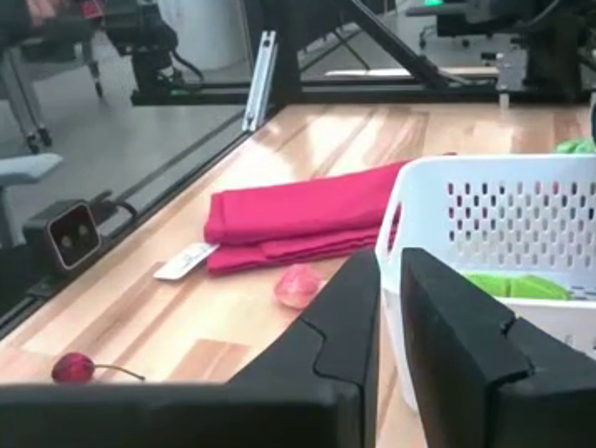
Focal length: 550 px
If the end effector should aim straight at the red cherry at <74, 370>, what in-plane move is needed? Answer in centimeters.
16.4 cm to the left and 16.2 cm down.

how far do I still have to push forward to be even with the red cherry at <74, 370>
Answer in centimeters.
Approx. 16.0 cm.

